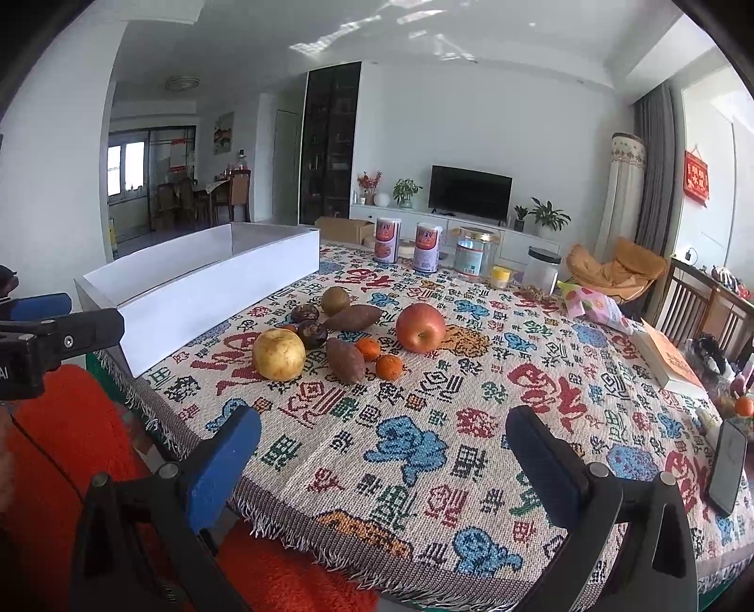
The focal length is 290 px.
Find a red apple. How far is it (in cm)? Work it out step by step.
Pixel: (420, 326)
Edges: (396, 328), (445, 328)
Apparent span = 445 - 396 = 49 px
Real span ≈ 6.5 cm
Distance = focal length · real span / apparent span = 290 · 6.5 / 49 = 38.5 cm
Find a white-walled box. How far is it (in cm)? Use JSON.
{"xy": [174, 290], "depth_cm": 32.1}
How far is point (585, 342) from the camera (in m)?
0.457
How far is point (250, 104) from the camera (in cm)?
339.8
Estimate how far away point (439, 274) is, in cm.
72.0
